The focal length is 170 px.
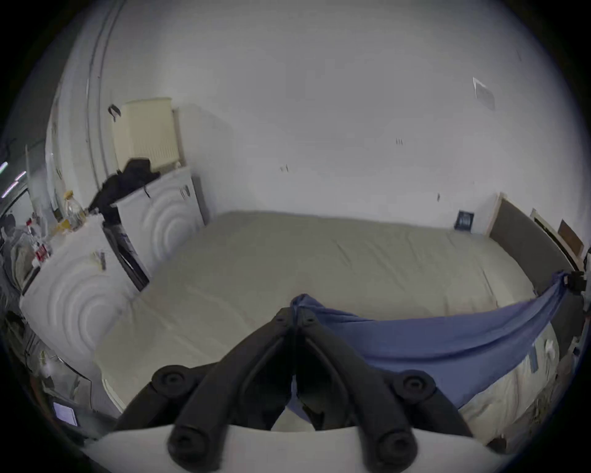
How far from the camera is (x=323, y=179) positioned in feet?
3.11

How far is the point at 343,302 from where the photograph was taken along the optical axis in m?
0.51

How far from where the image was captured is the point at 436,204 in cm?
86.8

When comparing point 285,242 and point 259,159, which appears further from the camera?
point 259,159

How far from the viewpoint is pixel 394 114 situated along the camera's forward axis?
2.188 ft

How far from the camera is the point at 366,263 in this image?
66.2 cm

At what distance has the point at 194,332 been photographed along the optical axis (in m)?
0.41

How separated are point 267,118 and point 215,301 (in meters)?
0.92

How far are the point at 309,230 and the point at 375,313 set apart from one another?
518 mm

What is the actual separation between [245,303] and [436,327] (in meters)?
0.61

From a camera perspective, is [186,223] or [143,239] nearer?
[143,239]

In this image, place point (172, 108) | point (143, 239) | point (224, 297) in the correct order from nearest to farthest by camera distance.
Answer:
point (224, 297)
point (143, 239)
point (172, 108)

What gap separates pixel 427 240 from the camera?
0.78 meters

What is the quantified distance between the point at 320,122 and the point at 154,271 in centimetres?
115.3

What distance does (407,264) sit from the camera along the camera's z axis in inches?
24.94

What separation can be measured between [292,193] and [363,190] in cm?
41.7

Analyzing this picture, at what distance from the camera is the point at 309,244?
0.78 meters

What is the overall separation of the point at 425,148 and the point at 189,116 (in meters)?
1.46

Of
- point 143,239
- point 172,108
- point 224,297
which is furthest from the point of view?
point 172,108

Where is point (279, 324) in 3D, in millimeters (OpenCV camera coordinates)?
(-9, 49, 90)

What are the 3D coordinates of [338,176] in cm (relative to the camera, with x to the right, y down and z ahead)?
(23.6, -34.0, 91.8)

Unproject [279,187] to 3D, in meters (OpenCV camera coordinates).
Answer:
(-0.099, -0.296, 1.018)

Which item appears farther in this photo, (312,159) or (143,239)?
(312,159)
